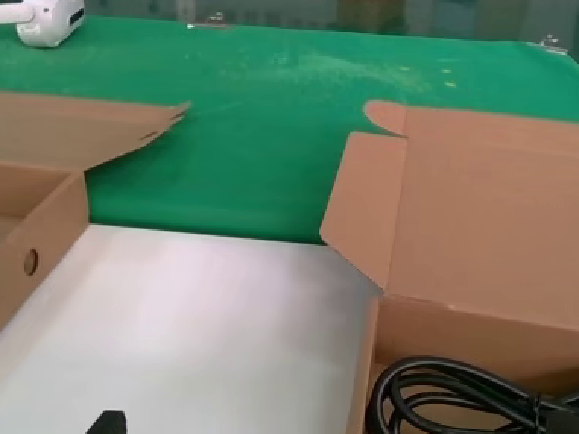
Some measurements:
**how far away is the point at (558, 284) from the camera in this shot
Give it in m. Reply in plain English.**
From the viewpoint of this photo, the point at (558, 284) is 0.350 m away.

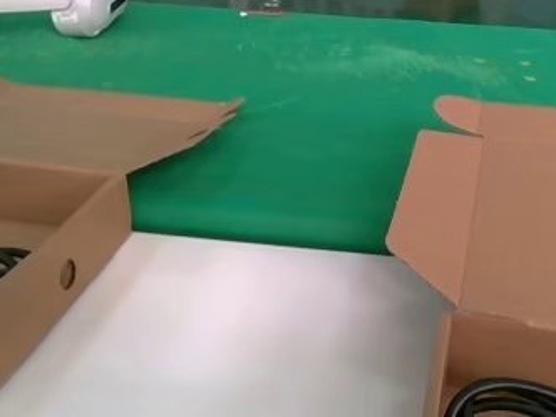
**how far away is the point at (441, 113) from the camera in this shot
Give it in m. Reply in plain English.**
From the viewpoint of this photo, the point at (441, 113) is 0.485 m away.

